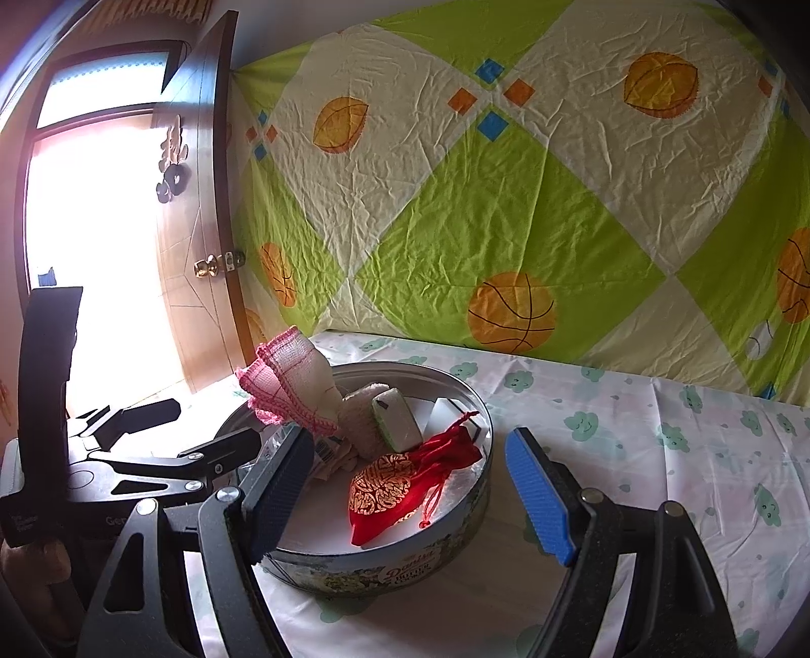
toward the round metal cookie tin near (385, 572), the camera-relative depth direction for the pink crocheted cloth near (292, 377): closer
In this shot, the vertical image direction of the round metal cookie tin near (385, 572) with respect to the pink crocheted cloth near (292, 377) is down.
The vertical direction in the picture that takes the round metal cookie tin near (385, 572) to the green tissue pack is up.
The vertical direction in the picture that takes the pink crocheted cloth near (292, 377) to the red drawstring pouch is down.
toward the green tissue pack, the camera-relative depth direction for the round metal cookie tin near (385, 572): farther
